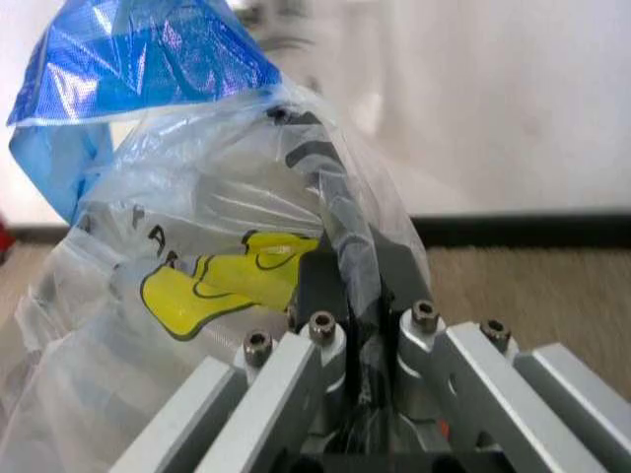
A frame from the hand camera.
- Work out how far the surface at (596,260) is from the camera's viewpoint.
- approximately 43.4cm
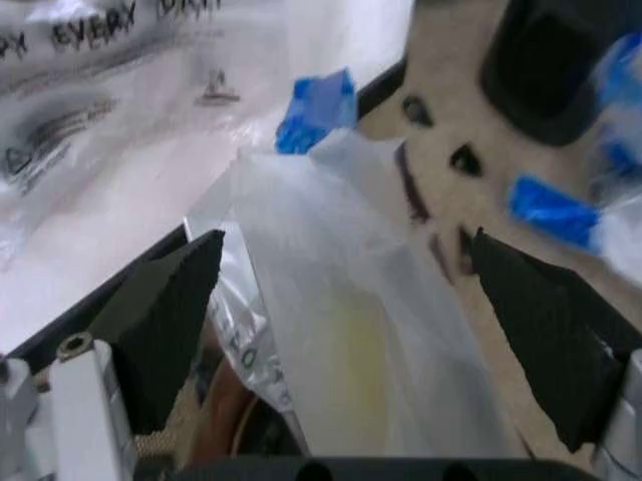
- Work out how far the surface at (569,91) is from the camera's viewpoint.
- approximately 55.4cm
